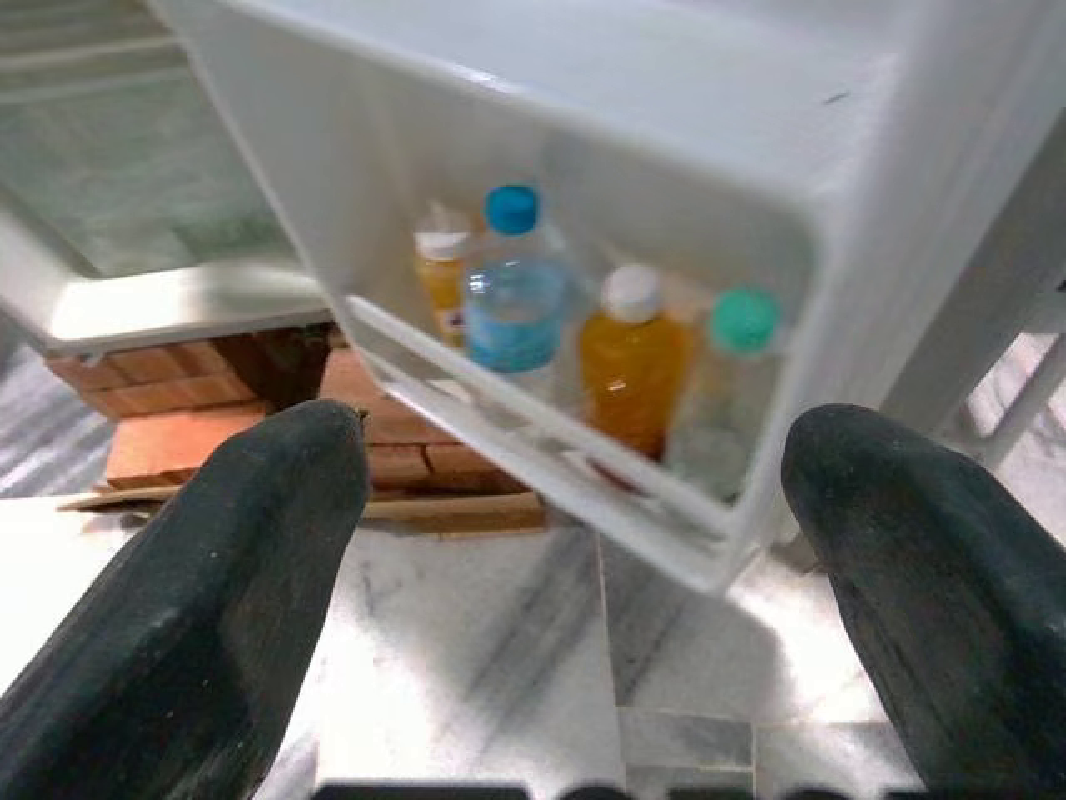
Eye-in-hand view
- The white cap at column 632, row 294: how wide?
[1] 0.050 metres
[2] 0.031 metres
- 2
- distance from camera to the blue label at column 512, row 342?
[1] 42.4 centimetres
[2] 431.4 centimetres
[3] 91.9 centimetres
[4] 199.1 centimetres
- 1
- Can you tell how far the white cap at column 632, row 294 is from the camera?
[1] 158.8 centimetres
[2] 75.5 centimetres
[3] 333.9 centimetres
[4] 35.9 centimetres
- 4
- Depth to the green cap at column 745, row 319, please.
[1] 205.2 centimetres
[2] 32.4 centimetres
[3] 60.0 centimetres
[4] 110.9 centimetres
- 2
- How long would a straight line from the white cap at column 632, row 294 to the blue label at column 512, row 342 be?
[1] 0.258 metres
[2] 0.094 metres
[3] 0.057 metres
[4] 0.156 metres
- 2
